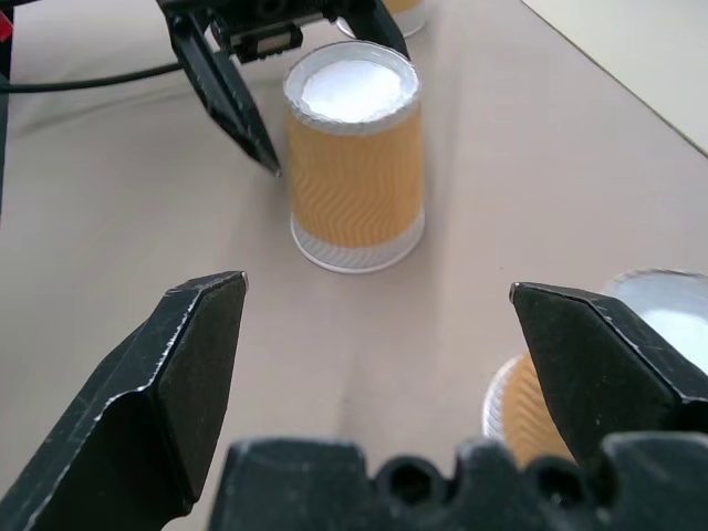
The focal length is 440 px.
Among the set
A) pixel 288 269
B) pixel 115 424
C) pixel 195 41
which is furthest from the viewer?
pixel 288 269

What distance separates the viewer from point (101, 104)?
0.303m

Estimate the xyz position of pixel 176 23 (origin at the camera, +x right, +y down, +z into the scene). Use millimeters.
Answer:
(-70, -98, 175)

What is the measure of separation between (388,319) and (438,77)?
0.202 m

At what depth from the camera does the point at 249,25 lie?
0.197 m

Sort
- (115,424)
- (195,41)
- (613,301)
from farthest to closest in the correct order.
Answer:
(195,41) → (613,301) → (115,424)

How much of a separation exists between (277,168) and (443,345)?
109 millimetres

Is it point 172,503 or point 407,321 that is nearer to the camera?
point 172,503

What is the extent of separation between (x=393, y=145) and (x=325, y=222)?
4.6 cm

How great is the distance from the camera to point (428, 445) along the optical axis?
17.5 cm

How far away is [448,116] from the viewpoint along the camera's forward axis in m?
0.293

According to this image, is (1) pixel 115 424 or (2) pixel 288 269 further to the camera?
(2) pixel 288 269

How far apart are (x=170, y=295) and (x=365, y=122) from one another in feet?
0.362

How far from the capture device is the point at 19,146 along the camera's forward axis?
28.1 centimetres

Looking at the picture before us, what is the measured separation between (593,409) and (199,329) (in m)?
0.068

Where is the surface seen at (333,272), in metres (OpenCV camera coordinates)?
(-0.008, 0.004, 0.224)

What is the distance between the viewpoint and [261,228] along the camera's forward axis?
0.241 metres

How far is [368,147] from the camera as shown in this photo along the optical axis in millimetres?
168

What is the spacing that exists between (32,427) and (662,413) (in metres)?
0.222

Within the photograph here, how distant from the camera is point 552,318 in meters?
0.087

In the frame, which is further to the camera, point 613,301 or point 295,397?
point 295,397

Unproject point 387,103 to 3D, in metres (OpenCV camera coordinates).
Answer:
(0.015, -0.061, 0.166)

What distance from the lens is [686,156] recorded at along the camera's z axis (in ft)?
0.880
